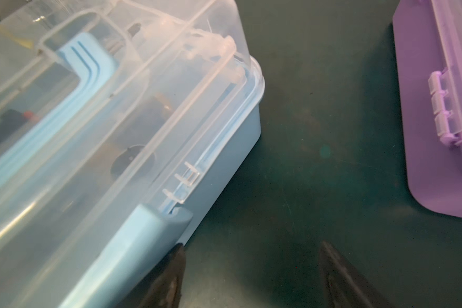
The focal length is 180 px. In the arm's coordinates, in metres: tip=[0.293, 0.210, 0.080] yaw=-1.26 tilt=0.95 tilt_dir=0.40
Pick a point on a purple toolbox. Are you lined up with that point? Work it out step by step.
Purple toolbox: at (441, 152)
Spot straight below the gripper: (255, 255)
Error right in the picture ≈ 0.135 m
Error up in the picture ≈ 0.061 m
Picture right, in the arm's axes = (cos(yaw), sin(yaw)) = (cos(-1.26), sin(-1.26)) = (0.306, -0.952)
Picture up, in the arm's axes = (-sin(yaw), cos(yaw)) = (0.952, 0.306)
Move = error right * picture right + error up * picture up = 0.135 * (0.306, -0.952) + 0.061 * (0.952, 0.306) = (0.099, -0.110) m
New position = tip + move = (0.293, 0.210) + (0.099, -0.110) = (0.392, 0.100) m
Length of the move = sqrt(0.099^2 + (-0.110)^2) = 0.148 m
Lined up (within 0.02 m)? 0.148 >= 0.02, so no
